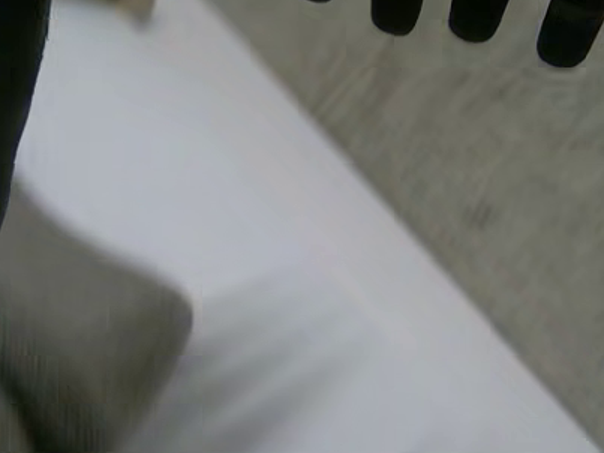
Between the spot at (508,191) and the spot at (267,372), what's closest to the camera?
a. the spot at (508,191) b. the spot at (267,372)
b

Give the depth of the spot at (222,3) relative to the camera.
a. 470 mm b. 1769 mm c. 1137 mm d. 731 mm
d

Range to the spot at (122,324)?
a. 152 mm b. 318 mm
b

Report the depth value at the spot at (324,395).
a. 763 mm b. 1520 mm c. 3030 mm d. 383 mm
d

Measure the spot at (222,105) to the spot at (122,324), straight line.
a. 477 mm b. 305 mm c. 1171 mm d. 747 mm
b

